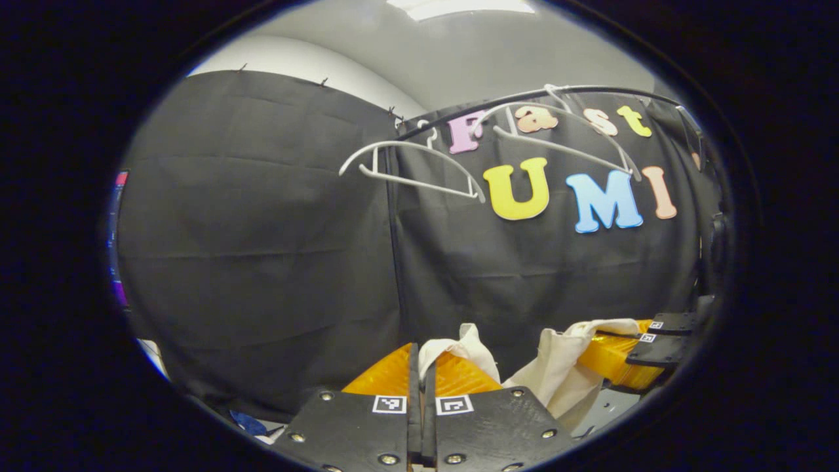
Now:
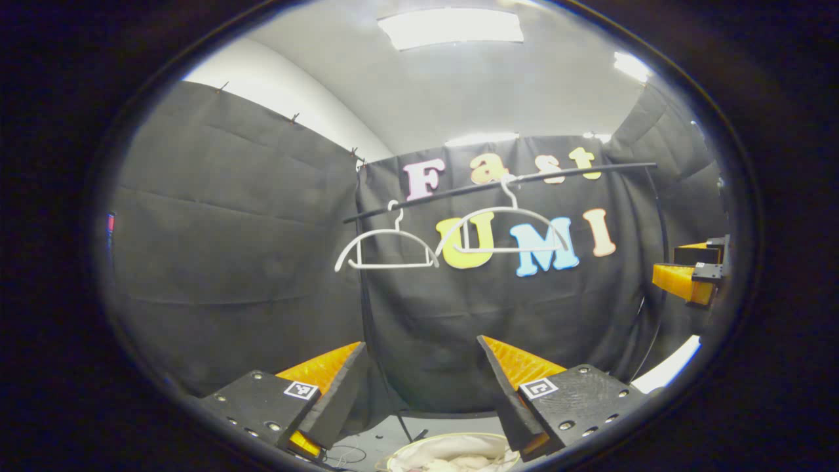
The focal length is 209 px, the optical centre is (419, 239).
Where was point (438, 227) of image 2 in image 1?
[485, 175]
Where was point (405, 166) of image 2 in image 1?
[446, 120]
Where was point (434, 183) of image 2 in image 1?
[478, 133]
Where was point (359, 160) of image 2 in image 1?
[397, 118]
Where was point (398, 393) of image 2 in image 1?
hidden
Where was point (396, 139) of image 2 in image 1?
[438, 106]
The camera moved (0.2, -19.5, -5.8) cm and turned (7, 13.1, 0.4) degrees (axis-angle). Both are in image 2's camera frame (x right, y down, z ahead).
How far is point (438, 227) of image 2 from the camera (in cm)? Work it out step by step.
Same point in image 1: (485, 175)
Lens distortion: too large to triangulate
Depth by eye ≈ 114.3 cm
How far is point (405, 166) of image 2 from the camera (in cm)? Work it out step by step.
Same point in image 1: (446, 120)
Lens distortion: too large to triangulate
Depth by eye ≈ 133.9 cm
